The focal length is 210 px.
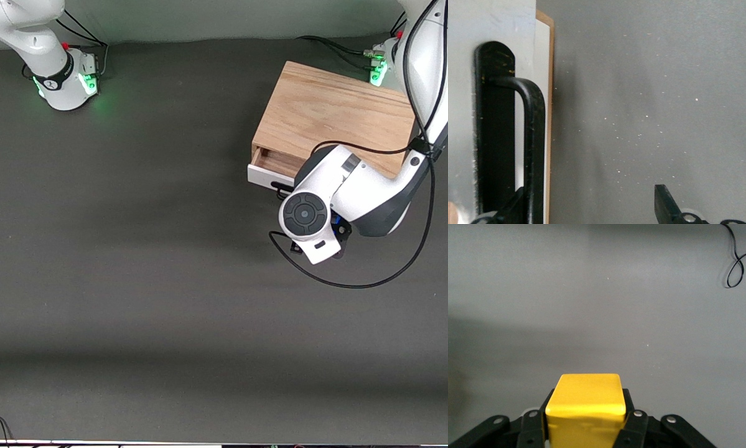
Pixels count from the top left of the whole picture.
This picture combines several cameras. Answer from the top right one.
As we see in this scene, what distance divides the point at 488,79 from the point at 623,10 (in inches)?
7.42

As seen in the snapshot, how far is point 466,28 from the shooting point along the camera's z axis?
13.0 cm

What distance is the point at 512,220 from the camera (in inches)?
4.66

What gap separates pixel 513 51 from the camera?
15.4cm

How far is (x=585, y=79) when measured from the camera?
11.15 inches

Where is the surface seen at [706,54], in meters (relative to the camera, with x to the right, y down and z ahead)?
(0.122, -0.063, 0.225)

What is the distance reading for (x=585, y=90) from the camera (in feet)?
0.933

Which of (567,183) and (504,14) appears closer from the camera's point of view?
(504,14)

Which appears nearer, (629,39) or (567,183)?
(629,39)

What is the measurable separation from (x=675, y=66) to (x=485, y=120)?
0.200 meters

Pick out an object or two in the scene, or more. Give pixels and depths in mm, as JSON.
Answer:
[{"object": "handle", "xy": [531, 150], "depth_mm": 121}]

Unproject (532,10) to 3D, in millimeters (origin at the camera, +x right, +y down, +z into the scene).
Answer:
(-49, -77, 164)

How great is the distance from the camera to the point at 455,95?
12.7cm

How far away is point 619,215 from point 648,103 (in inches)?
6.23

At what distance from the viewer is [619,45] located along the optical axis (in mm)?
262

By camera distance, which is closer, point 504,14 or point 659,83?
point 504,14

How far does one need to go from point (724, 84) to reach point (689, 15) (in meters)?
0.087

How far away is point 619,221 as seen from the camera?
27.8 cm
